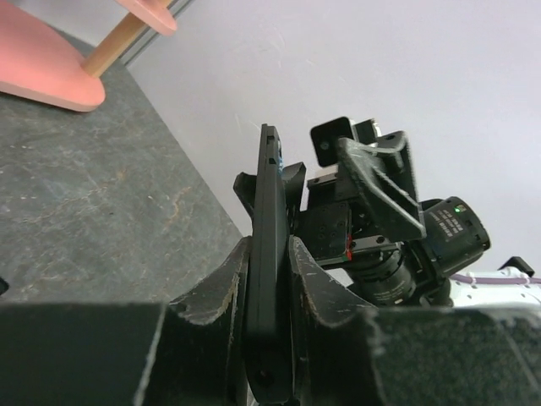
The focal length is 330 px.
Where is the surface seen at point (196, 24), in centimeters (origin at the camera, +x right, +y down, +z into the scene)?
(-18.4, -41.7, 76.3)

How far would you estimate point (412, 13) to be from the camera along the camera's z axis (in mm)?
668

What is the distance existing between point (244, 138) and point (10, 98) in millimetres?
441

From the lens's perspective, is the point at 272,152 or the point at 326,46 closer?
the point at 272,152

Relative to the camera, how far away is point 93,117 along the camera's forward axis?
52.9 centimetres

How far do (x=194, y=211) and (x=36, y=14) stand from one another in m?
0.452

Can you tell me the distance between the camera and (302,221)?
10.20 inches

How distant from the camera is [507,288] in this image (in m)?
0.395

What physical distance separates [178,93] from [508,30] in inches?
27.55

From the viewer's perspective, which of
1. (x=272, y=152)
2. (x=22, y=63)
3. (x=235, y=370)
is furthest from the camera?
(x=22, y=63)

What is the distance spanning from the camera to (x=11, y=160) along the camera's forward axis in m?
0.350

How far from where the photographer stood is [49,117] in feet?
1.444

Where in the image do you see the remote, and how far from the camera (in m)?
(271, 186), 0.157 m

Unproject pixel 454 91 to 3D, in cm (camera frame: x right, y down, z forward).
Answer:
(36.3, -22.7, 66.7)

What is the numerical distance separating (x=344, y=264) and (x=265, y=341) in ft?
0.532

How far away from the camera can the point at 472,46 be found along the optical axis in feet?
2.132

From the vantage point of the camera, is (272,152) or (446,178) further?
(446,178)

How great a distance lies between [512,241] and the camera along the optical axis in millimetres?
677
